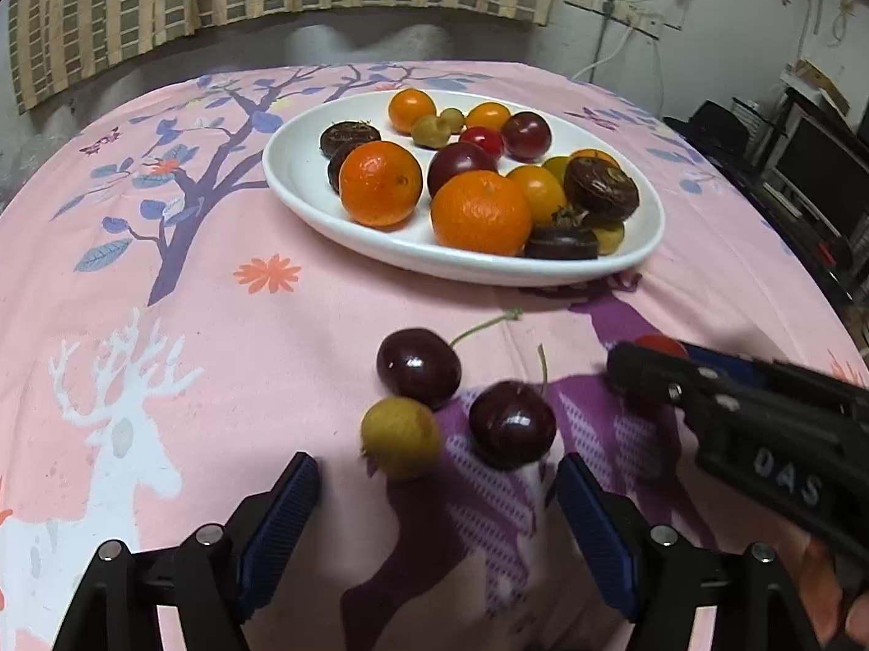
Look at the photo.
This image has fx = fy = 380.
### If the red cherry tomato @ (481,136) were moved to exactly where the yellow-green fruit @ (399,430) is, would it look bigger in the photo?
yes

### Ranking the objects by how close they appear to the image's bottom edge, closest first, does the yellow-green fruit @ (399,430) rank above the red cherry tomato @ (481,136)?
yes

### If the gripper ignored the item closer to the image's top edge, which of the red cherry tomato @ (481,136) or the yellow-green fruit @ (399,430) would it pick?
the yellow-green fruit

